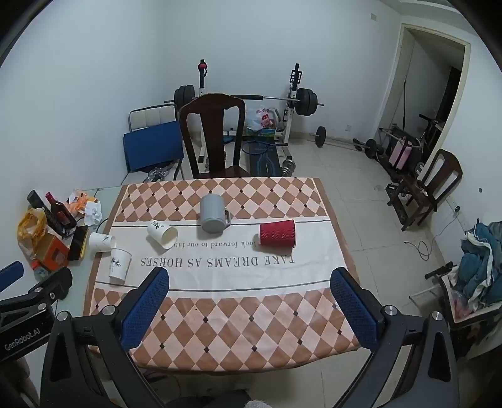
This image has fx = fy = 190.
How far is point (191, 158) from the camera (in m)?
1.208
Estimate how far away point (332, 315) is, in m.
0.462
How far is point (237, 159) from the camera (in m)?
1.375
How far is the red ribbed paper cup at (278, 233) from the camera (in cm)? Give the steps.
Actual span ≈ 10.7 cm
Edge pixels: (259, 233), (295, 233)
Span in the image = 295 − 259 = 36 px
Distance from the camera = focal length × actual span ÷ span in the image = 190 × 10.7 ÷ 36 = 56.5 cm
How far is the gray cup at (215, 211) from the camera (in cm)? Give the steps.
Actual span ≈ 12.6 cm
Edge pixels: (215, 194), (215, 233)
Span in the image = 233 − 194 = 39 px
Distance from the camera = focal length × actual span ÷ span in the image = 190 × 12.6 ÷ 39 = 61.4 cm
